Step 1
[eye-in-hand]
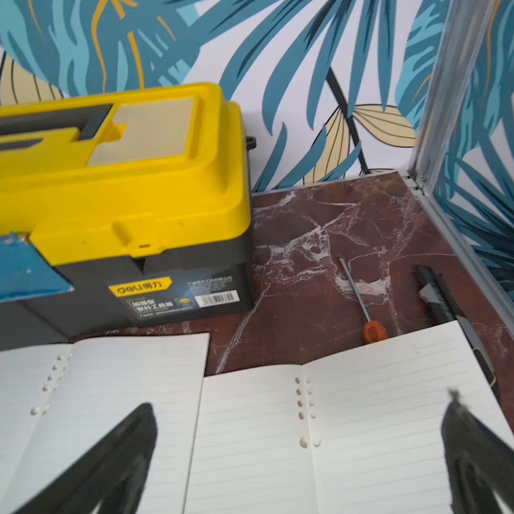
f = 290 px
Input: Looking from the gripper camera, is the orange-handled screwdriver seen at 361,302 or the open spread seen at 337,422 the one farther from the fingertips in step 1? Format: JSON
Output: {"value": "orange-handled screwdriver"}
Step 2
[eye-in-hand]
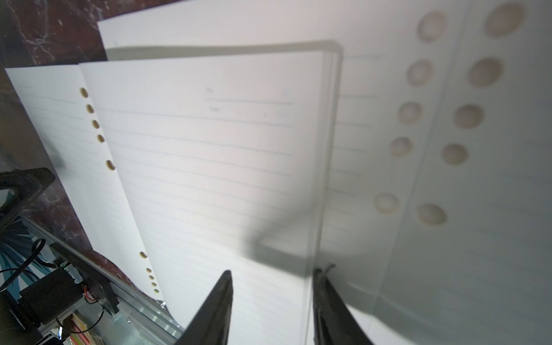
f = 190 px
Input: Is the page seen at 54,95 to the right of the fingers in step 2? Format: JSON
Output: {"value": false}
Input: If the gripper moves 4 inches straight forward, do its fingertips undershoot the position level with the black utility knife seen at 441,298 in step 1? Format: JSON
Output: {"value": true}
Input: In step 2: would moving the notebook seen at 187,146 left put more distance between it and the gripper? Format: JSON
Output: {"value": true}
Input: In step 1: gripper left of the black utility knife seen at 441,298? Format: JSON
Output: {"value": true}
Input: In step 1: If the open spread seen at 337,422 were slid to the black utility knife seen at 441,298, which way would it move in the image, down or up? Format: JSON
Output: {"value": "up"}
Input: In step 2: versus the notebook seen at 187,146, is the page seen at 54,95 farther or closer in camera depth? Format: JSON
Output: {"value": "farther"}
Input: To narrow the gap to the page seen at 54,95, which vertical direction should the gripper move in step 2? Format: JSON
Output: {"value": "up"}
